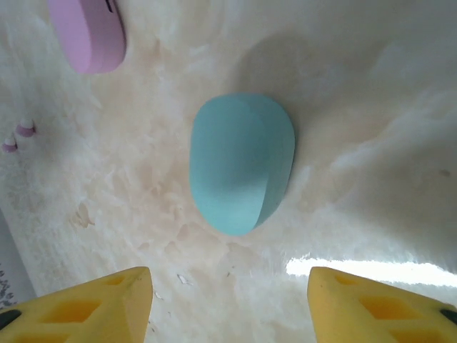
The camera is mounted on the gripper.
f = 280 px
Width of the light blue case @ 243,137 please.
[A] 42 mm
[B] 65 mm
[C] 28 mm
[D] 18 mm
Answer:
A
What's the camera's distance to the pink oval charging case @ 88,25?
[A] 656 mm
[B] 311 mm
[C] 148 mm
Answer:
C
